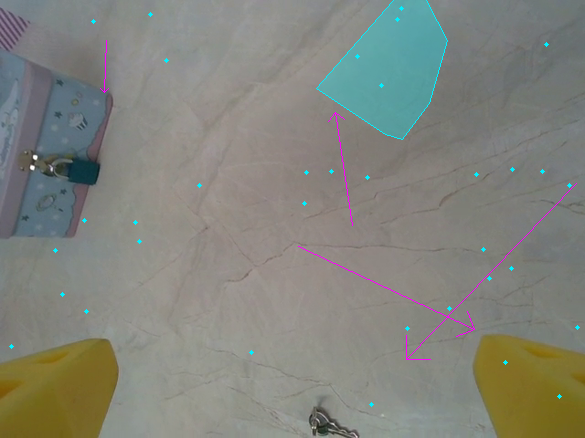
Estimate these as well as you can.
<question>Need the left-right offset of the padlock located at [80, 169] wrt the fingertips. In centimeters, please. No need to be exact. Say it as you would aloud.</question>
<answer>left: twenty-two centimetres</answer>
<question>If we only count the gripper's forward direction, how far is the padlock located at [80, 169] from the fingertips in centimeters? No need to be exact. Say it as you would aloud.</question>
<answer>twenty-nine centimetres</answer>
